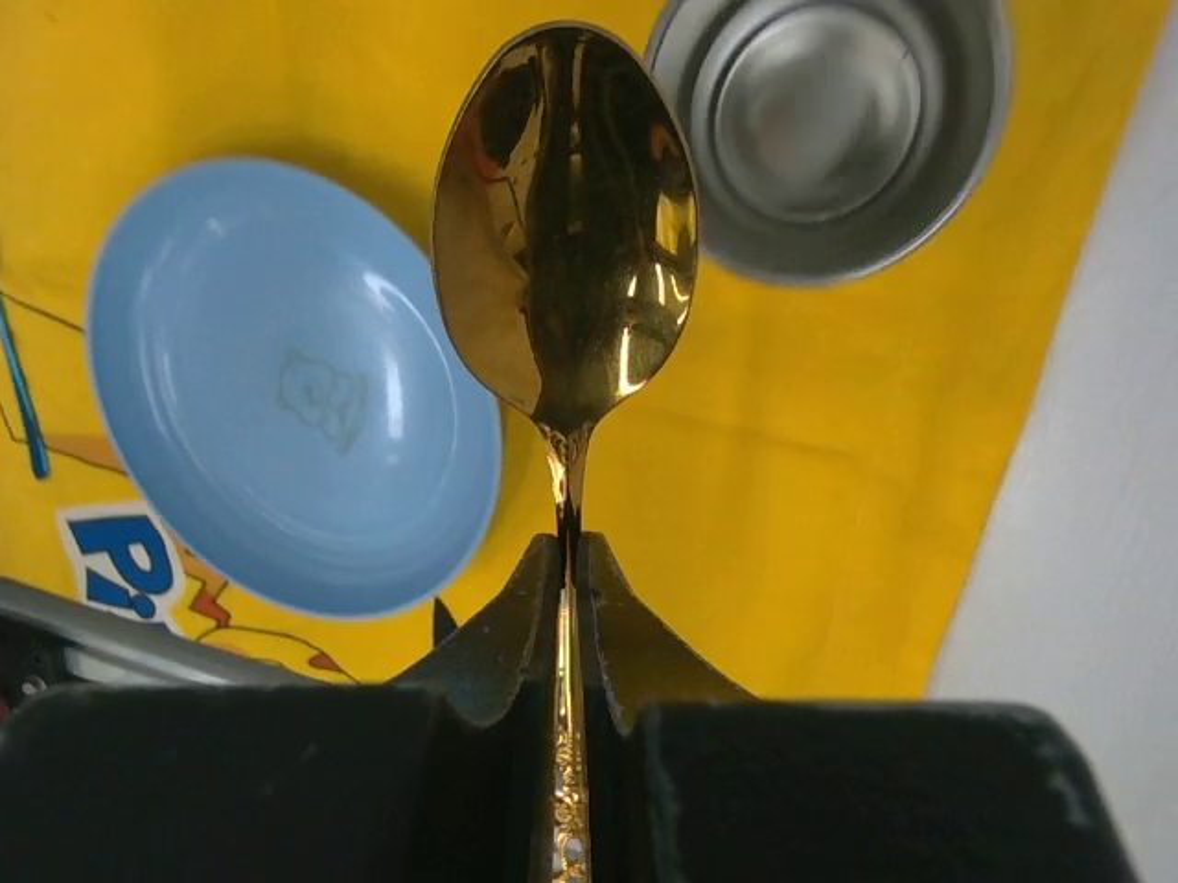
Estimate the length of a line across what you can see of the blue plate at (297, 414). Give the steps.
Real size ≈ 19.6 cm
Edges: (182, 171), (396, 609)
Size in the image = sqrt((396 - 182)^2 + (609 - 171)^2) = 487 px
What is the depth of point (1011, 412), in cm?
24.1
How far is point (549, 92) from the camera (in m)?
0.11
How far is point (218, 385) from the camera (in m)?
0.33
